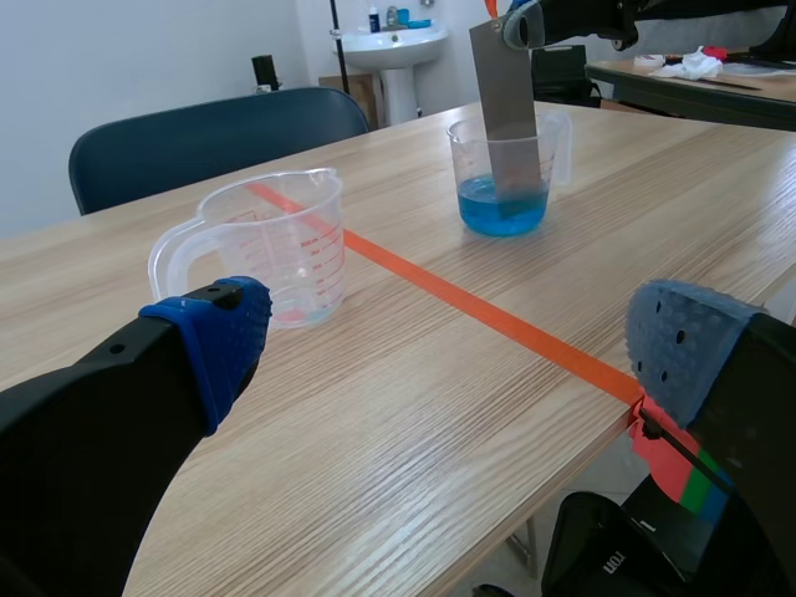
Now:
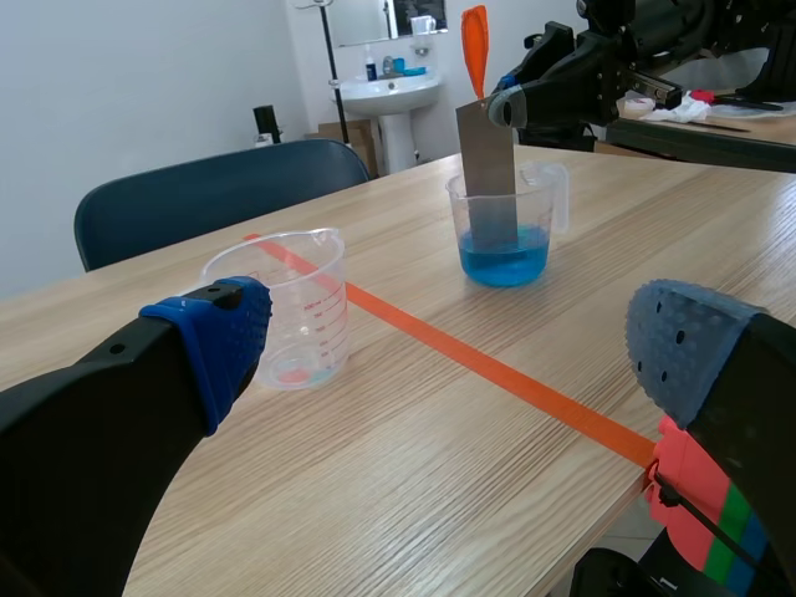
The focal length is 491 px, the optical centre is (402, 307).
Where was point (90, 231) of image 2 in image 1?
[85, 174]
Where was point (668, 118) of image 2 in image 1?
[677, 75]
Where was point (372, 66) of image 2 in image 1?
[375, 17]
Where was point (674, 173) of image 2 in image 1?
[680, 130]
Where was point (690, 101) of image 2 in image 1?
[702, 57]
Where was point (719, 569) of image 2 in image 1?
[695, 499]
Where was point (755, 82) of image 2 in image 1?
[770, 40]
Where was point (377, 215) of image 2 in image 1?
[377, 165]
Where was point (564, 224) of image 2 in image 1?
[565, 177]
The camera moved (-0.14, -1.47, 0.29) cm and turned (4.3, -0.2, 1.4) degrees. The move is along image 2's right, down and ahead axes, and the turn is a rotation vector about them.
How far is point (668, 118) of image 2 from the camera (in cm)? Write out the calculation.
Match in image 1: (677, 75)
Lens distortion: small
Without the rotation = (677, 75) rotated by (-4.3, 0.2, -1.4) degrees = (665, 112)
Parallax in y = 112 − 118 = -6 px, too small to triangulate
Depth ≈ 90.2 cm
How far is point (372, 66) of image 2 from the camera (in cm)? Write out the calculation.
Match in image 1: (375, 17)
Lens distortion: small
Without the rotation = (375, 17) rotated by (-4.3, 0.2, -1.4) degrees = (371, 65)
Parallax in x = 371 − 372 = -1 px, too small to triangulate
Depth ≈ 244.2 cm
